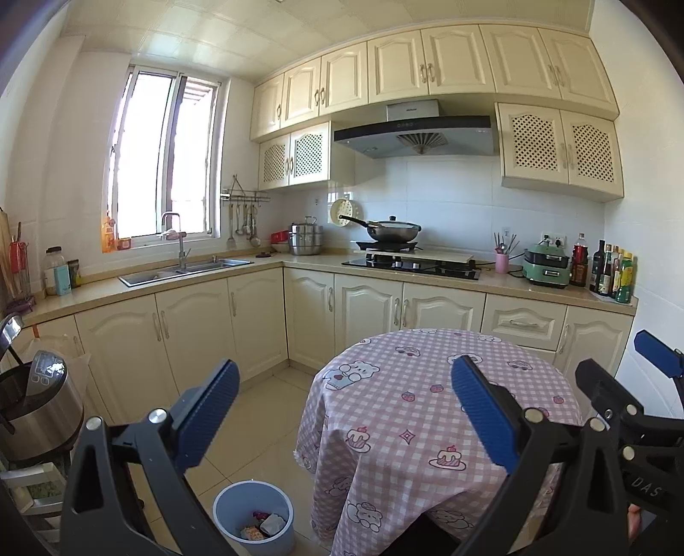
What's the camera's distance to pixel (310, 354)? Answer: Roughly 171 centimeters.
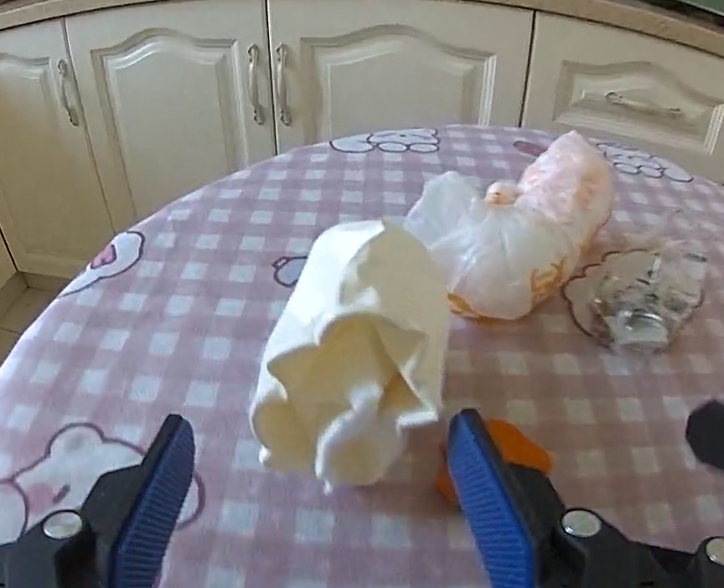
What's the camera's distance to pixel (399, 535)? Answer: Roughly 15 centimeters.
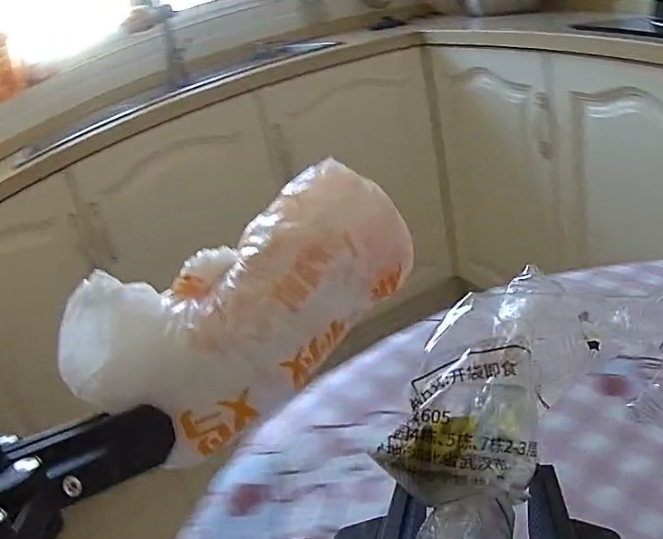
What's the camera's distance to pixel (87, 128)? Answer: Roughly 117 centimeters.
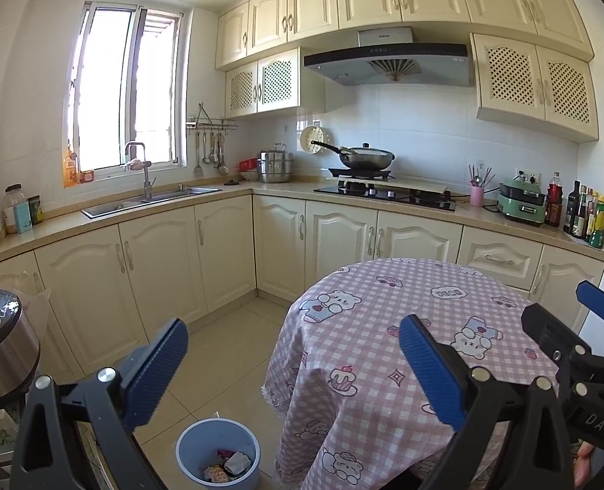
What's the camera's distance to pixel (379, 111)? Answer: Roughly 155 centimeters.
